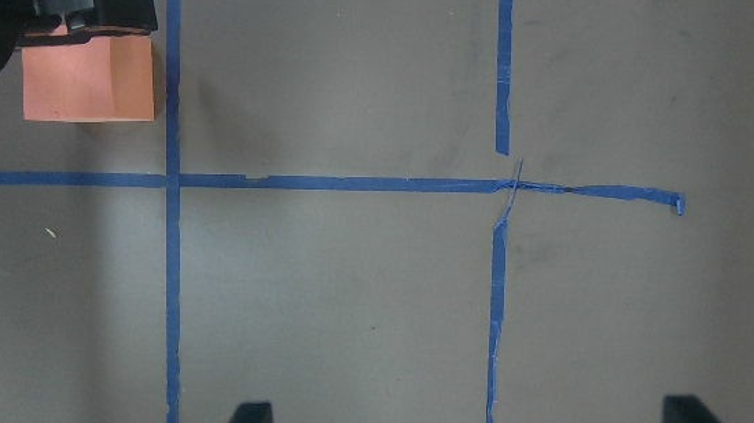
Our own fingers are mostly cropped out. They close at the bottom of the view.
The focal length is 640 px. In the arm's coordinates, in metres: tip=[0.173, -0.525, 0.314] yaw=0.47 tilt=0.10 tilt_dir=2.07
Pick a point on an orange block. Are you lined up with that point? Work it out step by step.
Orange block: at (98, 80)
Spot straight below the gripper: (438, 260)
Error right in the picture ≈ -0.220 m
Error up in the picture ≈ 0.131 m
Picture right, in the arm's axes = (cos(yaw), sin(yaw)) = (cos(0.47), sin(0.47)) = (0.892, 0.453)
Picture up, in the arm's axes = (-sin(yaw), cos(yaw)) = (-0.453, 0.892)
Move = error right * picture right + error up * picture up = -0.220 * (0.892, 0.453) + 0.131 * (-0.453, 0.892) = (-0.256, 0.017) m
New position = tip + move = (0.173, -0.525) + (-0.256, 0.017) = (-0.083, -0.508) m
Distance to move = sqrt((-0.256)^2 + 0.017^2) = 0.257 m
Lined up (within 0.02 m)? 0.257 >= 0.02, so no
